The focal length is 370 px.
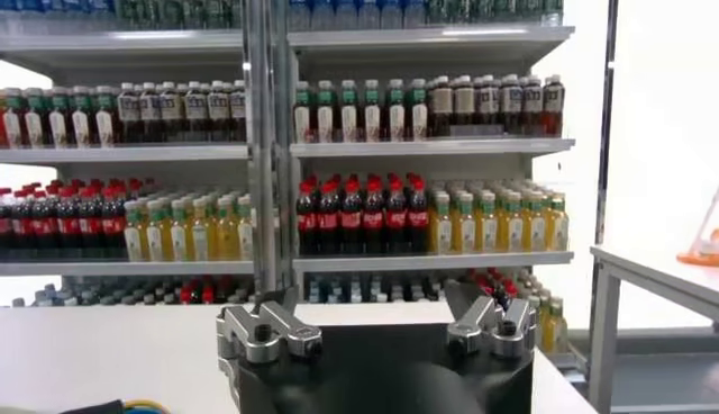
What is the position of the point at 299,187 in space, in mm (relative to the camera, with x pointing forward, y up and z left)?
(1267, 82, 219)

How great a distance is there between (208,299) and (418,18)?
3.682 ft

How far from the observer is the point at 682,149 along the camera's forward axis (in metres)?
1.613

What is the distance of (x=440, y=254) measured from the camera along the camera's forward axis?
117.3 cm

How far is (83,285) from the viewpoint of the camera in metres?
1.358

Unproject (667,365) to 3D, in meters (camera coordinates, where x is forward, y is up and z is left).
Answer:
(1.778, -0.737, -1.464)

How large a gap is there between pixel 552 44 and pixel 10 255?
6.171 feet

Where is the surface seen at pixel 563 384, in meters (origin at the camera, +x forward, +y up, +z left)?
(0.407, -0.190, -0.220)

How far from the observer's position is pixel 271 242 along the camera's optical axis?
1.078 m

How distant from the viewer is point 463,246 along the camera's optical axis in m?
1.168

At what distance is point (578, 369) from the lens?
114.7 cm

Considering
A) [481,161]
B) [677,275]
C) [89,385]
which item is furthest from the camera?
[481,161]

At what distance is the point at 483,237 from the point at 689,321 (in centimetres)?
153.4

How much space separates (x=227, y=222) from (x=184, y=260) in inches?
7.26

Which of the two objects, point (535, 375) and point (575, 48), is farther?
point (575, 48)

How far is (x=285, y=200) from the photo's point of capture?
1191 mm

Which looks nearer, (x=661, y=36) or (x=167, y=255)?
(x=167, y=255)

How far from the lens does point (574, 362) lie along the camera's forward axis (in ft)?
3.773

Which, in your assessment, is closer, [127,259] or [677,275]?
[677,275]

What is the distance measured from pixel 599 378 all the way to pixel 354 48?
1.203 m

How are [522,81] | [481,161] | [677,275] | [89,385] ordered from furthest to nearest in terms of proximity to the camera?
[481,161] → [522,81] → [677,275] → [89,385]

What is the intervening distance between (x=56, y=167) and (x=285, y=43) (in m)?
1.115

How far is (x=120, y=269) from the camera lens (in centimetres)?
116.2
